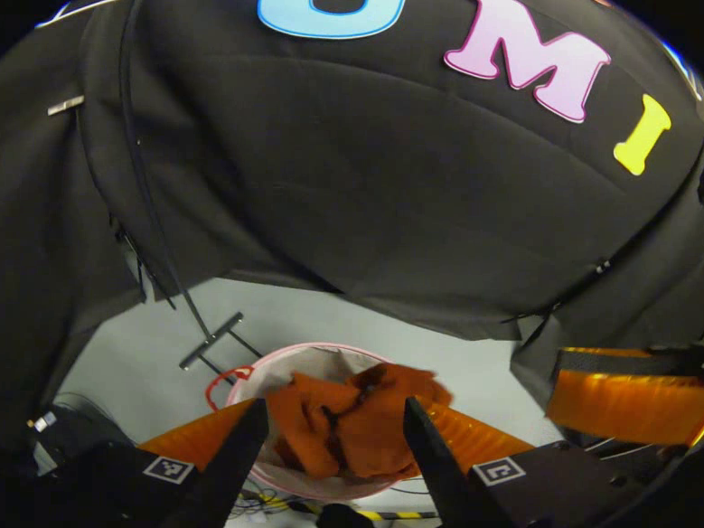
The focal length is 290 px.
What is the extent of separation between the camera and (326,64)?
42.5 cm

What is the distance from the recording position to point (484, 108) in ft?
1.442

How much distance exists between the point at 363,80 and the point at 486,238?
0.531 metres

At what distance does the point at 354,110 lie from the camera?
1.664 feet

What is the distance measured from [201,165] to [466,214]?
2.358ft

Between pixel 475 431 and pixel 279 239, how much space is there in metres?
0.857

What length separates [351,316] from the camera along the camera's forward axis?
44.09 inches

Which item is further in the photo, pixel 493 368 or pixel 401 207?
pixel 493 368

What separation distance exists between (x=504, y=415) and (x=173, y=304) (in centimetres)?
147.9

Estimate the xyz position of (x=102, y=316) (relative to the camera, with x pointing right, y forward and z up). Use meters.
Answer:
(-1.102, 0.904, -0.257)

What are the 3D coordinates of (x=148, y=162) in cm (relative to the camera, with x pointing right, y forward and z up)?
(-57.0, 62.2, 33.6)

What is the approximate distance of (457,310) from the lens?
1.022 m

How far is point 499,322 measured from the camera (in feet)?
3.234

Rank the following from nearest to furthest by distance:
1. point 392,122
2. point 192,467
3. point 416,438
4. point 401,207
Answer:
point 192,467
point 416,438
point 392,122
point 401,207

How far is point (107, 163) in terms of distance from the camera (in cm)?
54.0

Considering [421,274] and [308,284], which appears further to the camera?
[308,284]

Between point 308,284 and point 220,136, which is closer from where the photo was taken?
point 220,136

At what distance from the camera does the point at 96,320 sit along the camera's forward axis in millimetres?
878

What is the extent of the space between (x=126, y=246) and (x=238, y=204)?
57.1 cm

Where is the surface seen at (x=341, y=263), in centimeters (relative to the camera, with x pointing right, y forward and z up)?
(-3.5, 93.3, 0.2)

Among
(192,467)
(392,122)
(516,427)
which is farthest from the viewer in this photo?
(516,427)

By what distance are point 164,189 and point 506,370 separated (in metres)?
1.457

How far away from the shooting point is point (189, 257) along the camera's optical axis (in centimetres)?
99.2
